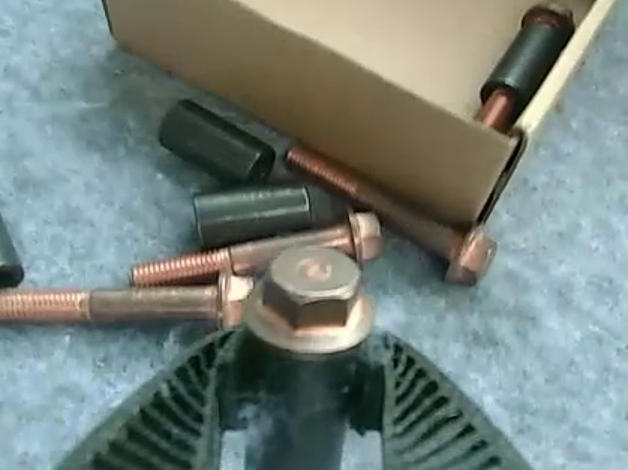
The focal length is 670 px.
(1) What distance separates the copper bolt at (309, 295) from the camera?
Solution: I'd say 0.104 meters.
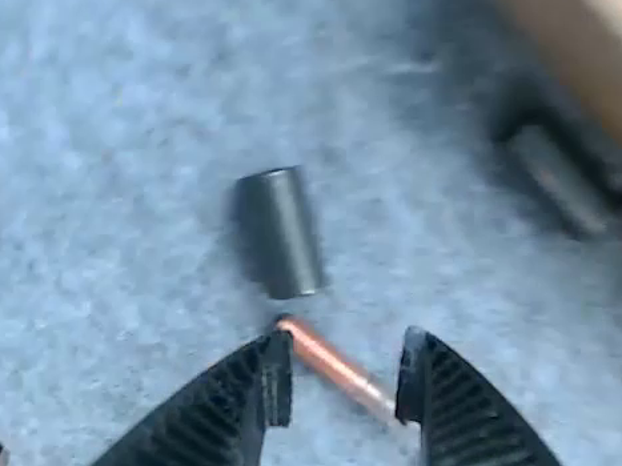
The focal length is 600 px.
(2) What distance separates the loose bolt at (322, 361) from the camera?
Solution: I'd say 0.170 meters.
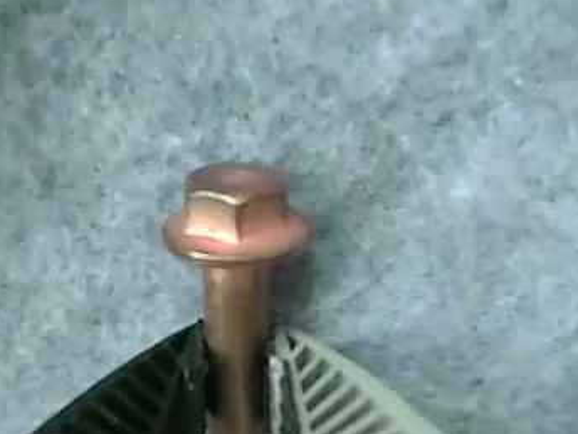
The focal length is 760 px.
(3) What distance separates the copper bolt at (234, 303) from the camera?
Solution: I'd say 0.106 meters.
